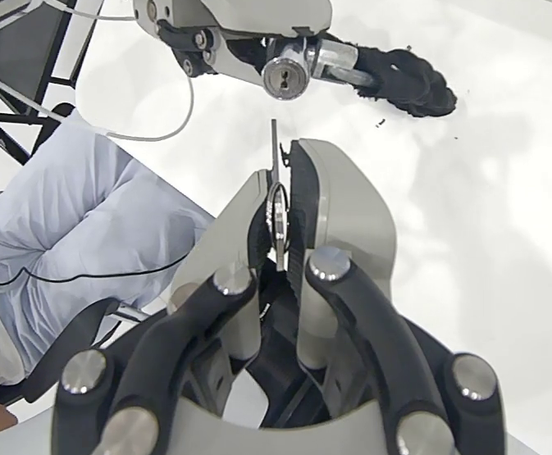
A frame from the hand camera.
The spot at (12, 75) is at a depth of 1010 millimeters.
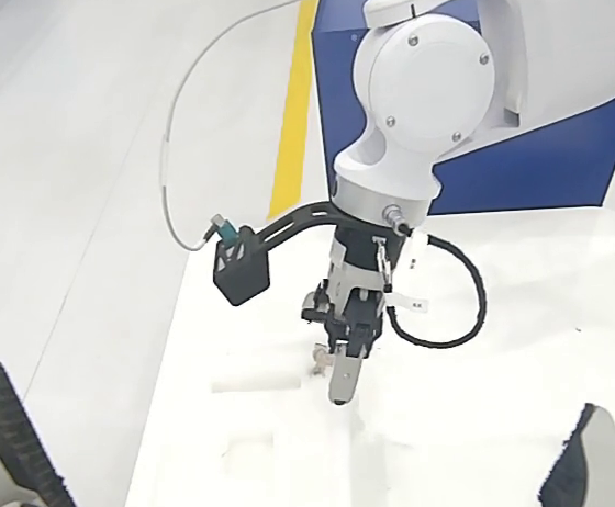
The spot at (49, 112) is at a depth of 2558 millimeters.
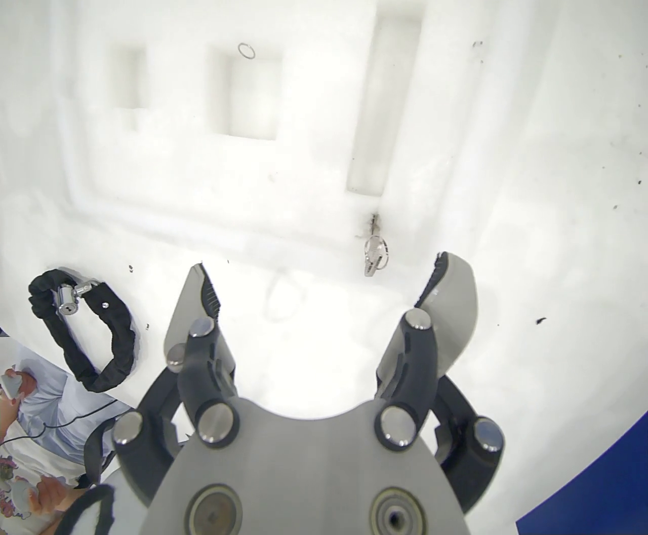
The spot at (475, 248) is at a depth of 172 millimeters.
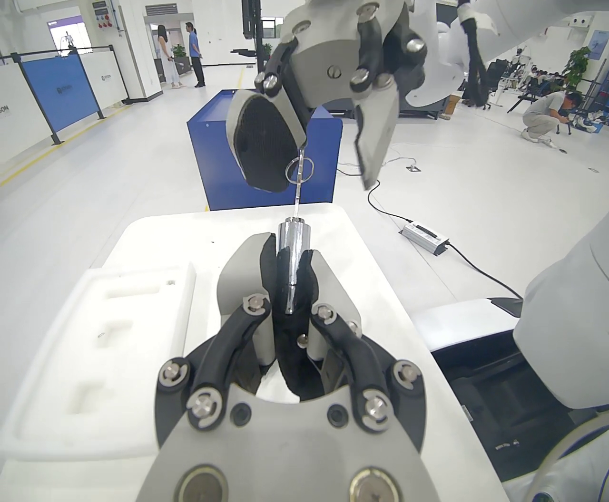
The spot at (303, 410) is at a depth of 60 millimeters.
